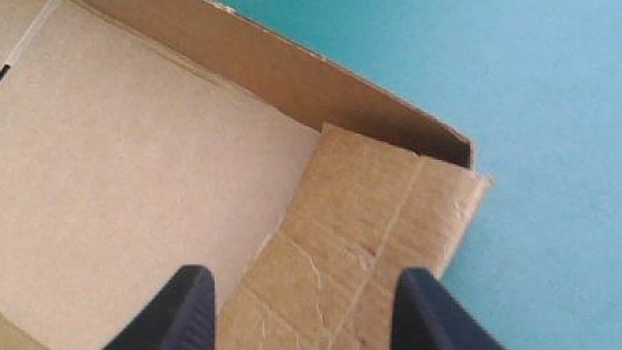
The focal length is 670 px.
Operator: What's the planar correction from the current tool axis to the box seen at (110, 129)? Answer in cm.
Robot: left 10.5 cm, down 5.5 cm
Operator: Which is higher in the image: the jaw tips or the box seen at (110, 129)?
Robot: the box seen at (110, 129)
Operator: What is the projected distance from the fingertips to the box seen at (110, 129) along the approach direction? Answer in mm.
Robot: 251 mm
